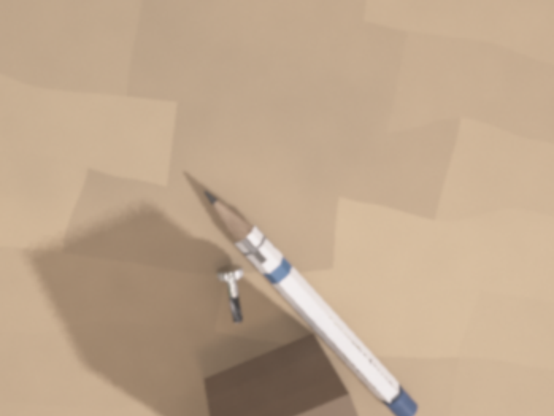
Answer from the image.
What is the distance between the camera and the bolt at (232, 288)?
About 224 mm.
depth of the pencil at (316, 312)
Close to 230 mm.
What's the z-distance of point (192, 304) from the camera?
Point (192, 304) sits about 230 mm away.
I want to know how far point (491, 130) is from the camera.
237 mm.
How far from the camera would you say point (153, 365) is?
Roughly 233 mm from the viewpoint.
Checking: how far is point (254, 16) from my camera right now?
Roughly 211 mm.
